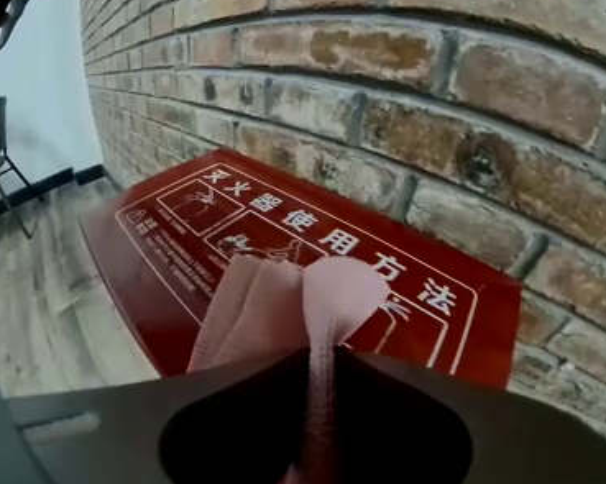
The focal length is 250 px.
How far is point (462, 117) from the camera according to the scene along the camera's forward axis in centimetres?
14.3

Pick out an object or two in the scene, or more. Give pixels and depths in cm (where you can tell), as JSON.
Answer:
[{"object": "cloth", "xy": [291, 302]}, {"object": "box", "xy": [211, 228], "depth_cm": 18.9}]

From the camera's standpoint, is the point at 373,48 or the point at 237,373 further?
the point at 373,48

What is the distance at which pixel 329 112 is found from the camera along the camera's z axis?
0.703ft

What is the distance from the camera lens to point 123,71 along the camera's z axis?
53.6 centimetres

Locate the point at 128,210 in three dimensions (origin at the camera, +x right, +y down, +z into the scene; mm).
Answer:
(-164, -28, 209)

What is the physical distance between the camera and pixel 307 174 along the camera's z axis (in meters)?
0.27

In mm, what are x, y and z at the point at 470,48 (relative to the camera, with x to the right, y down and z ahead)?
(109, -130, 116)

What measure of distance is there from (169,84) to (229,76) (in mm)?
204

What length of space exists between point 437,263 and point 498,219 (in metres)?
0.06

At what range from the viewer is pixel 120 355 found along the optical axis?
23.75 inches

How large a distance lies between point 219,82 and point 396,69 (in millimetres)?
248

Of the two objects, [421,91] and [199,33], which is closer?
[421,91]

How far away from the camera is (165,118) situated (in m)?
0.46

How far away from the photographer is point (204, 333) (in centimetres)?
13.2

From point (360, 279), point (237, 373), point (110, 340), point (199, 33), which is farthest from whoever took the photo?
point (110, 340)

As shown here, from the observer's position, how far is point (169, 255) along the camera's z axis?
0.555 ft

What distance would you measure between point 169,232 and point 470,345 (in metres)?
0.22
